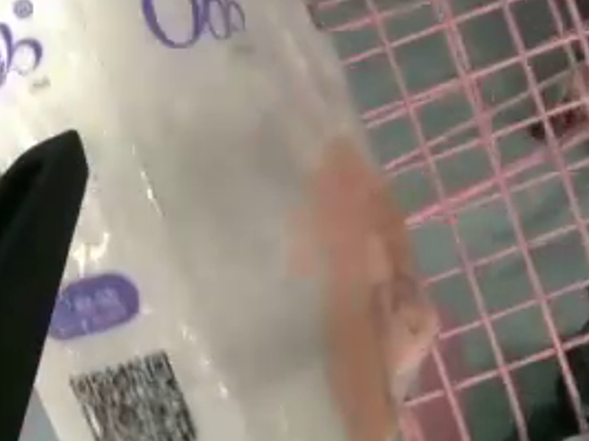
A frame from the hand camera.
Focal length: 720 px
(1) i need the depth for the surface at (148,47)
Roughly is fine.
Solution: The camera depth at the surface at (148,47) is 7 inches.
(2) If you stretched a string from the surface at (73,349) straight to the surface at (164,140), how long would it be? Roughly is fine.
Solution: Straight-line distance, the surface at (73,349) to the surface at (164,140): 2 inches.
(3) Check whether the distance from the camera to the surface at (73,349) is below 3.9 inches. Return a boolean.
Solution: False
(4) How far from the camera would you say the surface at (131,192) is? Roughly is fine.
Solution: Looking through the camera, the surface at (131,192) is about 6 inches away.
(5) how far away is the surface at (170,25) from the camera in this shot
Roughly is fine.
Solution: From where the picture was taken, the surface at (170,25) is about 7 inches away.
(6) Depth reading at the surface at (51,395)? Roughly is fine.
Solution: The depth of the surface at (51,395) is 7 inches.
